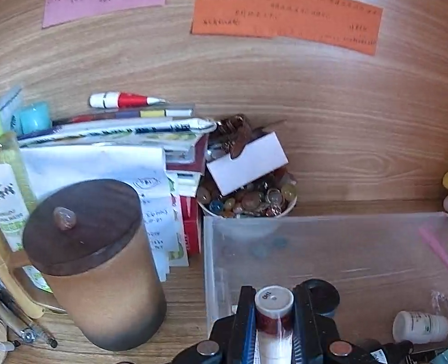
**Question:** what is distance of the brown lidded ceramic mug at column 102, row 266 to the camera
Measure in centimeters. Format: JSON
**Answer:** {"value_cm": 14.7}

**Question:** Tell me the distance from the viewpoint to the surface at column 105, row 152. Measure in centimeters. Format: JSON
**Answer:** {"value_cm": 17.9}

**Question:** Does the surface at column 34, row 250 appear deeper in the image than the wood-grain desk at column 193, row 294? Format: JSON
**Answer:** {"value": false}

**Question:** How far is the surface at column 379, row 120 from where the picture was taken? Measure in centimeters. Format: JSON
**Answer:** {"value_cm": 32.1}

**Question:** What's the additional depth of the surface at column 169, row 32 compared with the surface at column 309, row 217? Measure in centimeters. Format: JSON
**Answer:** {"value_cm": 4.0}

